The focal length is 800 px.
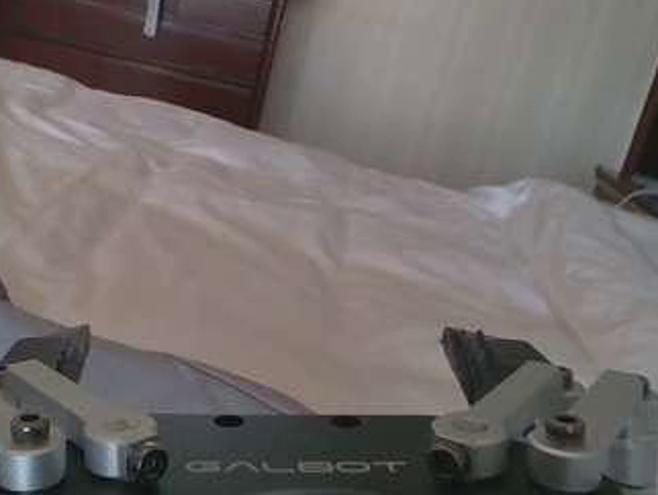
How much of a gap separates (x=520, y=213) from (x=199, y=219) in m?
0.746

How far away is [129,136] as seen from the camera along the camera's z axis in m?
1.310

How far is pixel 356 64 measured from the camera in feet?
11.472

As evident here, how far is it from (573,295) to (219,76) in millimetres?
2200

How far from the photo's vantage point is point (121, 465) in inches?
4.90

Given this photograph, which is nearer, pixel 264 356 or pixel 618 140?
pixel 264 356

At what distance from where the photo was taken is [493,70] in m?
3.515

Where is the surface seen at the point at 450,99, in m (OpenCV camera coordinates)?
(0.528, -0.656, 3.553)

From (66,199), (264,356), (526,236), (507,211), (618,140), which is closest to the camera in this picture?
(264,356)

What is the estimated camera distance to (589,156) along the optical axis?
3.642 m

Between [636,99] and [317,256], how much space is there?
2919 millimetres

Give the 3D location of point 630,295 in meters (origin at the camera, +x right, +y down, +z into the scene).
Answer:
(0.357, 0.054, 1.018)

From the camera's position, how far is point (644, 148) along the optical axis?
351.4 cm

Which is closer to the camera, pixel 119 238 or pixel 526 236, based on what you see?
pixel 119 238

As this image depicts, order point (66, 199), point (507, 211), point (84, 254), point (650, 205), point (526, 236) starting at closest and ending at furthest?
point (84, 254) < point (66, 199) < point (526, 236) < point (507, 211) < point (650, 205)

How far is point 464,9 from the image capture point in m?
3.428

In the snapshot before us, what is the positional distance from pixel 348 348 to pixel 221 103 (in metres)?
2.400

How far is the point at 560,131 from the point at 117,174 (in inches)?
112.36

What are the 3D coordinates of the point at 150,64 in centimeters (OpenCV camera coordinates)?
(-69.0, -70.8, 299.5)

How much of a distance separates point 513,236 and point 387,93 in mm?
2214

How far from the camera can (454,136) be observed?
11.840ft

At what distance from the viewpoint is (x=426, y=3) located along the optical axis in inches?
134.46

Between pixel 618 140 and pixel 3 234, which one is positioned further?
pixel 618 140
